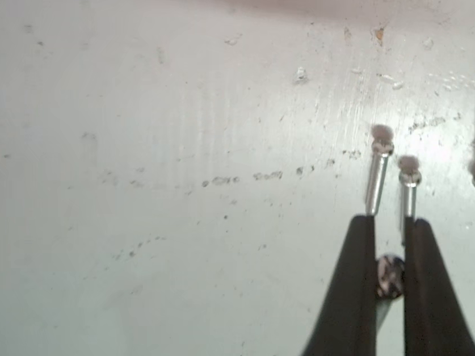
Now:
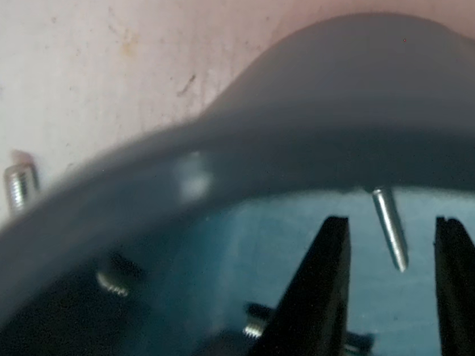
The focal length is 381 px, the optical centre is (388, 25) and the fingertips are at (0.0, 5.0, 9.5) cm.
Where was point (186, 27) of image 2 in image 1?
out of view
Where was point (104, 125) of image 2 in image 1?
out of view
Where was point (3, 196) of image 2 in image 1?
[472, 106]
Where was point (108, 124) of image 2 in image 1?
out of view
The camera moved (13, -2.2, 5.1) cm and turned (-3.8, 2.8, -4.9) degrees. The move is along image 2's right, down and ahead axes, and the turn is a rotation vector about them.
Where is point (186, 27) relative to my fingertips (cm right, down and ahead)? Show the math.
In image 1: out of view, so can't triangulate
Estimated depth ≈ 9.4 cm
Right of the camera = (x - centre x) * depth / focal length = (186 - 388) * 9.4 / 381 = -5.0 cm
Down from the camera = (y - centre y) * depth / focal length = (27 - 25) * 9.4 / 381 = 0.0 cm
Offset = (right, down, depth) - fingertips = (-5.0, 0.0, 9.4) - (0.0, 5.0, 9.5) = (-5.0, -5.0, -0.1) cm
Between the fingers? no
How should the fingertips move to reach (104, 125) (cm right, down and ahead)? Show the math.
In image 1: out of view, so can't triangulate
Estimated depth ≈ 10.1 cm
Right of the camera ≈ -7.5 cm
Down from the camera ≈ 2.5 cm
Offset = (right, down, depth) - fingertips = (-7.5, 2.5, 10.1) - (0.0, 5.0, 9.5) = (-7.5, -2.5, 0.6) cm
Between the fingers? no
